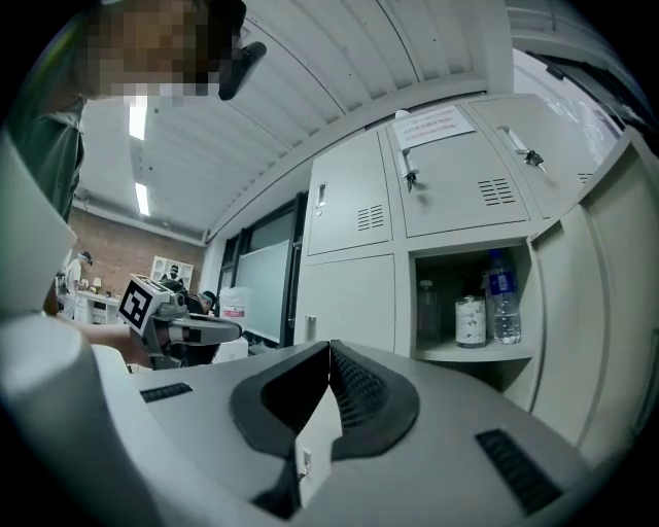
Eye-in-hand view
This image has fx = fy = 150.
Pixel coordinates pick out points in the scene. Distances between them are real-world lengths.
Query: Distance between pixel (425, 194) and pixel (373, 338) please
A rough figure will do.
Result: approx 13 in
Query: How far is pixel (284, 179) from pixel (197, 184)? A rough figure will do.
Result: The distance is about 65 in.
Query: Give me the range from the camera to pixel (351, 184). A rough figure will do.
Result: Roughly 17 in from the viewpoint.
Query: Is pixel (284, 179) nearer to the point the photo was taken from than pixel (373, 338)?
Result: no
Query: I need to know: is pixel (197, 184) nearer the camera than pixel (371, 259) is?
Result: no
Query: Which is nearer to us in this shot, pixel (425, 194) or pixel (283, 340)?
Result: It's pixel (425, 194).
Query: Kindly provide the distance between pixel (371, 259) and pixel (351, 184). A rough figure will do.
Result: They're about 10 in apart.
